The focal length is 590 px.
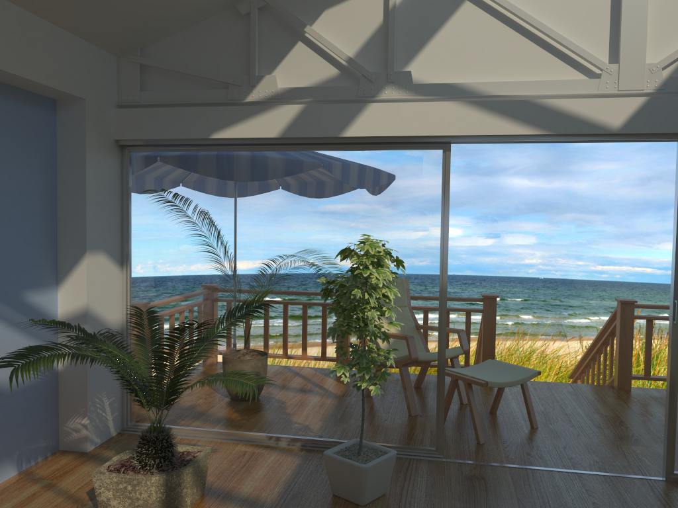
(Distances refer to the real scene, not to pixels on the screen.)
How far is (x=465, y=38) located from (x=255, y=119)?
1.38 metres

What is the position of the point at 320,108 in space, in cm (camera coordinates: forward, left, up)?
(363, 12, 90)

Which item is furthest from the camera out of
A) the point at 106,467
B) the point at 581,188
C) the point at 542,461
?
the point at 581,188

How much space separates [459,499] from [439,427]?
1.94 ft

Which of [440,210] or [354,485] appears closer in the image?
[354,485]

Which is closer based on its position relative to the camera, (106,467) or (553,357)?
(106,467)

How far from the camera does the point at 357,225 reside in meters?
3.74

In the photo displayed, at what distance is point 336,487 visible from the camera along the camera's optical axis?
3.14 metres

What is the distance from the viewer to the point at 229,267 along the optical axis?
12.8ft

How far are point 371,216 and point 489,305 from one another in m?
2.26

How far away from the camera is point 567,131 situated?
3.37 metres

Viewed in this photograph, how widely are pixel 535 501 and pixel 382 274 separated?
57.5 inches

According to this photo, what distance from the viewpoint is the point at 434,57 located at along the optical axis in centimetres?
359

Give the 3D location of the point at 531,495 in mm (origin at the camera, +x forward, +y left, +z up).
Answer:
(3203, -1049, -1317)

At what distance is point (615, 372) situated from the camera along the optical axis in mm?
5398

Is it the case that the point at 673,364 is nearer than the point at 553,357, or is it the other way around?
the point at 673,364

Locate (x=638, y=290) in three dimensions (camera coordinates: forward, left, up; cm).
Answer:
(935, -477, -58)

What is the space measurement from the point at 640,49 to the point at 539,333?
720 centimetres

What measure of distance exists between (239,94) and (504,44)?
65.4 inches

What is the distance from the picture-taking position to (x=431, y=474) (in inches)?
136

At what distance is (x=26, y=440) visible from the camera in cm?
344

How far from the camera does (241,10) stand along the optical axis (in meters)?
3.74

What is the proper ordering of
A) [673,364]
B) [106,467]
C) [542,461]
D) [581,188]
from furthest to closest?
[581,188]
[542,461]
[673,364]
[106,467]
